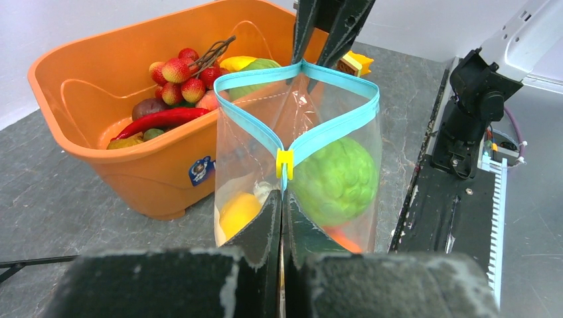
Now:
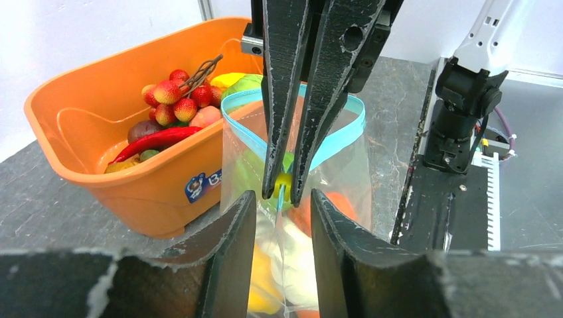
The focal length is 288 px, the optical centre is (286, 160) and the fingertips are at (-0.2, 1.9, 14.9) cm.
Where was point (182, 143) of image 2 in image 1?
[189, 124]
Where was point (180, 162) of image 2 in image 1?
[186, 144]
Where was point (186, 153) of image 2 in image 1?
[193, 135]
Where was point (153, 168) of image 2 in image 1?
[158, 148]
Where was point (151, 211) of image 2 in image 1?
[153, 191]
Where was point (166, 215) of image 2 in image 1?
[168, 197]
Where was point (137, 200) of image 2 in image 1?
[140, 179]
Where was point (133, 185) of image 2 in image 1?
[136, 163]
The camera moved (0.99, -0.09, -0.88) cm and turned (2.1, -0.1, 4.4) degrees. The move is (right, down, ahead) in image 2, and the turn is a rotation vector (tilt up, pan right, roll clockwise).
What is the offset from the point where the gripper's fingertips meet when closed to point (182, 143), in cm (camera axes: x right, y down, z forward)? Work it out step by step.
Same point in image 1: (189, 124)
Lens distortion: small
Corrected for the turn = (189, 124) rotated by (-2.1, 0.1, -4.4) degrees = (188, 142)
Shift in x = 188 - 182 = 6 px, too small to triangulate
Estimated depth ≈ 30.8 cm
Right of the camera = (x - centre x) · depth / focal length = (182 - 286) · 30.8 / 288 = -11.1 cm
Down from the camera = (y - centre y) · depth / focal length = (143 - 160) · 30.8 / 288 = -1.8 cm
Offset = (right, down, depth) - fingertips = (-11.1, -1.8, 30.8) - (-0.2, 1.9, 14.9) = (-10.9, -3.7, 15.9) cm
Between the fingers? no
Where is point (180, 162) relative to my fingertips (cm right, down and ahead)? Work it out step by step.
Same point in image 1: (186, 144)
Lens distortion: small
Corrected for the turn = (186, 144) rotated by (-2.1, 0.1, -4.4) degrees = (186, 162)
Shift in x = 186 - 180 = 6 px, too small to triangulate
Estimated depth ≈ 32.3 cm
Right of the camera = (x - centre x) · depth / focal length = (180 - 286) · 32.3 / 288 = -11.9 cm
Down from the camera = (y - centre y) · depth / focal length = (162 - 160) · 32.3 / 288 = 0.2 cm
Offset = (right, down, depth) - fingertips = (-11.9, 0.2, 32.3) - (-0.2, 1.9, 14.9) = (-11.7, -1.7, 17.4) cm
Between the fingers? no
